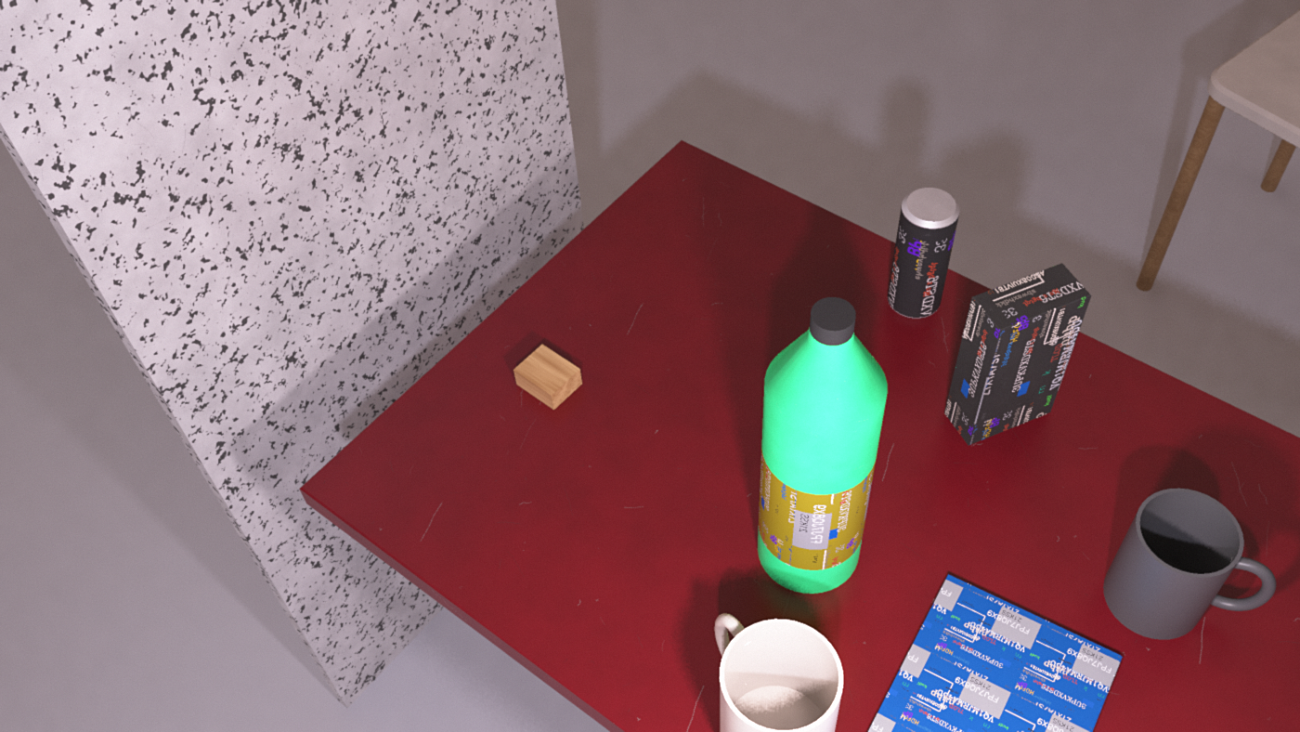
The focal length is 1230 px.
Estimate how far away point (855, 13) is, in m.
2.756
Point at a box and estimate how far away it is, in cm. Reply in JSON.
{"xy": [1015, 352], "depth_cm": 103.5}
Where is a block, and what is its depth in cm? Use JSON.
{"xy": [548, 376], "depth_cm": 117.1}
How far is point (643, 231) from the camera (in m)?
1.317
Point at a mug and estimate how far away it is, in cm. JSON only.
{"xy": [1186, 546], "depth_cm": 101.5}
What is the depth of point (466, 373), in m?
1.207
